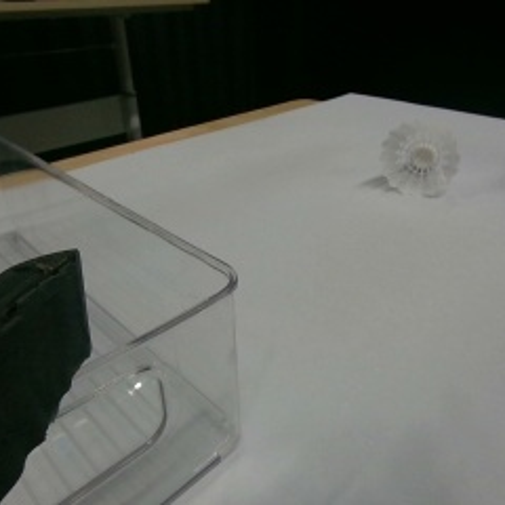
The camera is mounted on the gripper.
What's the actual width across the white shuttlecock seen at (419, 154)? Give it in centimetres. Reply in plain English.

Roughly 6.4 centimeters.

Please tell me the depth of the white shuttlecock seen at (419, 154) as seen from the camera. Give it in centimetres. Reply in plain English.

Maybe 39.3 centimeters.

